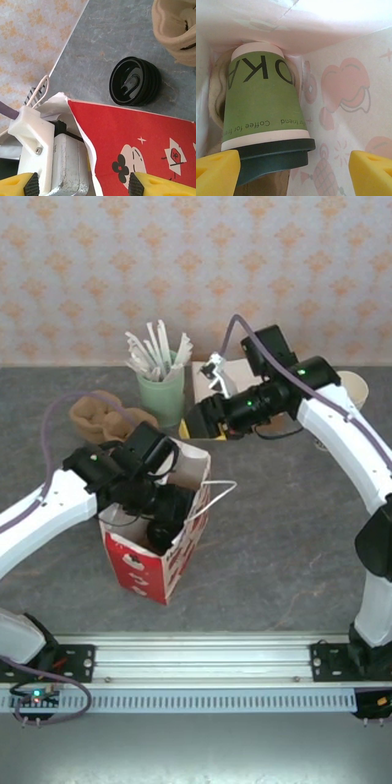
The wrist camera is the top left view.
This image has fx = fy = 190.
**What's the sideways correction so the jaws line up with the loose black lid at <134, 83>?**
right 3.6in

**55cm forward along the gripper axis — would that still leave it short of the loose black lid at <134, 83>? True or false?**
false

